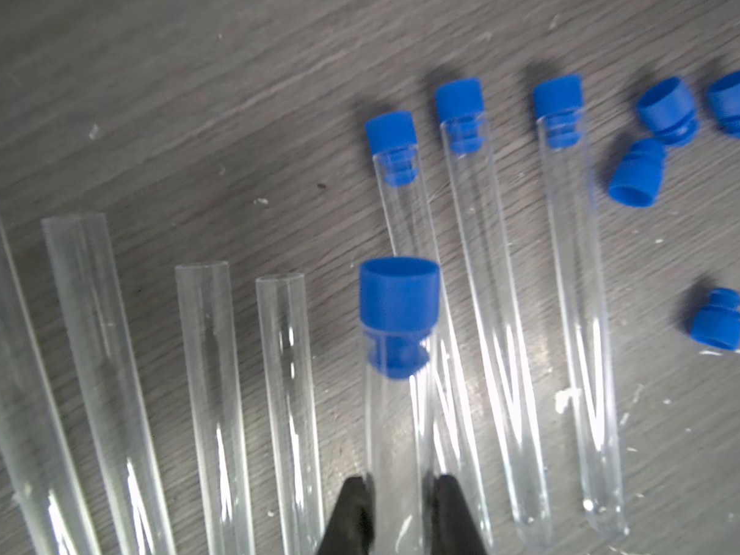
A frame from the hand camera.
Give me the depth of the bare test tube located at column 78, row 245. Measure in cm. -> 12.8 centimetres.
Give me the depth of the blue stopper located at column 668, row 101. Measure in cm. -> 13.8 centimetres.
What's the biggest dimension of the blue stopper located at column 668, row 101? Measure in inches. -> 0.9 inches.
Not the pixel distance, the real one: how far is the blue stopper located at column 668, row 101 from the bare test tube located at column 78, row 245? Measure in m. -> 0.198 metres.
